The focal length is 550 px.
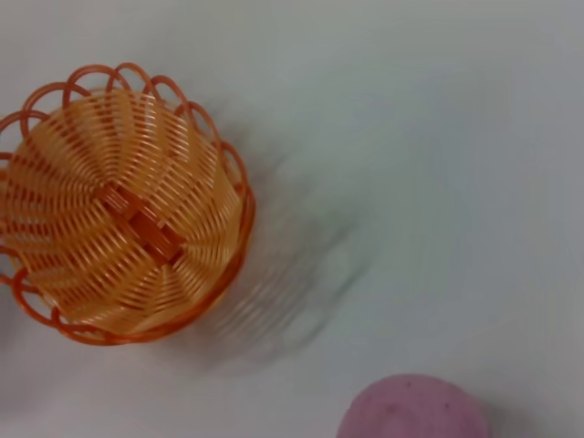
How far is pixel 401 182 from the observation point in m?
0.271

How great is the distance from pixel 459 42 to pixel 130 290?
217 millimetres

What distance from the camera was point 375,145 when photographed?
11.26 inches

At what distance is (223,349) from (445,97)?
169 millimetres

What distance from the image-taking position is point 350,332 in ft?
0.790

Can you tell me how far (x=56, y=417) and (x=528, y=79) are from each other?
0.923ft

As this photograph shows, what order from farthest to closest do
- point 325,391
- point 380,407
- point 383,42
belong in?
1. point 383,42
2. point 325,391
3. point 380,407

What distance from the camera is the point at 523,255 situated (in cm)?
23.6

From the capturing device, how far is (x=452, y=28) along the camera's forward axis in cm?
31.0

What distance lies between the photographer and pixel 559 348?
21.4 centimetres

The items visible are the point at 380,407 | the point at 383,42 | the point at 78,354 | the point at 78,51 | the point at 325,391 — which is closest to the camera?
the point at 380,407

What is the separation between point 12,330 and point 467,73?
0.275 metres

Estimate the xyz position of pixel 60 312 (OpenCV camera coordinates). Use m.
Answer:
(-0.106, 0.041, 0.249)

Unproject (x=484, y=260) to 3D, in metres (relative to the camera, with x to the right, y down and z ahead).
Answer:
(0.081, 0.017, 0.240)

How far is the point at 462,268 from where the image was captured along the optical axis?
24.1 cm

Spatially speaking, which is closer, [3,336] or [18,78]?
[3,336]

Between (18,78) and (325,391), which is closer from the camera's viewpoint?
(325,391)

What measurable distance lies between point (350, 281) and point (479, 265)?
5.6cm

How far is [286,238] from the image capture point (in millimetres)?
274

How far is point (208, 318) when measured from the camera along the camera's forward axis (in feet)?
0.867

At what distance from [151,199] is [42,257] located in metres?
0.061

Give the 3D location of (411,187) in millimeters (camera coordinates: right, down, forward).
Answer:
(55, -16, 268)

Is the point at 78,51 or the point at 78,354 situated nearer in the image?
the point at 78,354
